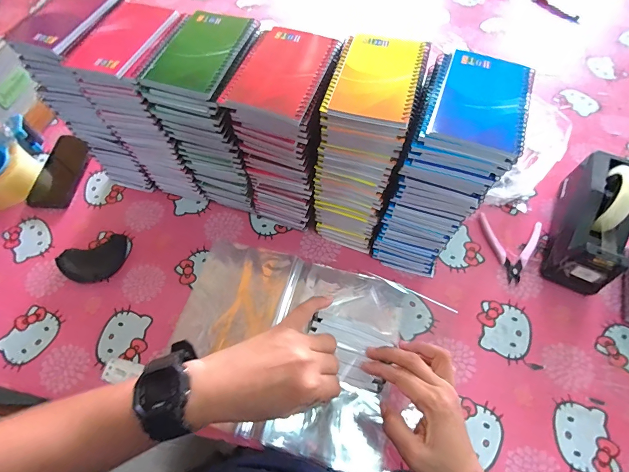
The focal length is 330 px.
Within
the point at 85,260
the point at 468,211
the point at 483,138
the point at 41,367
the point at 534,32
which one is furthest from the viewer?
the point at 534,32

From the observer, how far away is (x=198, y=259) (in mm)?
553

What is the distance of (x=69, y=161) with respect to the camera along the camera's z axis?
67.7cm

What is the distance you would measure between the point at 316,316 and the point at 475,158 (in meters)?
0.232

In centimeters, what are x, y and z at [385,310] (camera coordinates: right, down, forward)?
(10.8, 11.3, 50.8)

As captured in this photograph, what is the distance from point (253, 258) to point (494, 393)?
39.6 centimetres

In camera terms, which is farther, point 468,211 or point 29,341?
point 29,341

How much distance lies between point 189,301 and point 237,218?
6.32 inches

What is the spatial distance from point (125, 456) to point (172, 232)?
0.380 m

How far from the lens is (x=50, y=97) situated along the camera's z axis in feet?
1.550

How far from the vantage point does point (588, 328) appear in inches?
19.30

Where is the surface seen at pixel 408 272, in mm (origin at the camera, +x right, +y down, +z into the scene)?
(151, 60, 538)

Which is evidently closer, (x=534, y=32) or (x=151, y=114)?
(x=151, y=114)

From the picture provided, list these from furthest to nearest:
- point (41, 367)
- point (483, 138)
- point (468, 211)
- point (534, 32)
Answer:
point (534, 32), point (41, 367), point (468, 211), point (483, 138)

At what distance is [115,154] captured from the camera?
551 mm

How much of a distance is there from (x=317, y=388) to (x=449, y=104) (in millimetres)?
288

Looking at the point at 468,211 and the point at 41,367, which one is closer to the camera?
the point at 468,211

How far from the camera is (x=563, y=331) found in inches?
19.29

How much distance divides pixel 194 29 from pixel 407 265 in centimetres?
43.1

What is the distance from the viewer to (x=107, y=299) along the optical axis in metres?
0.522

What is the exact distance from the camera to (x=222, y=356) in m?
0.272

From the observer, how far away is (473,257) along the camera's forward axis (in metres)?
0.544

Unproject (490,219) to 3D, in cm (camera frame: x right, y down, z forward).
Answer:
(30.2, -2.7, 57.3)
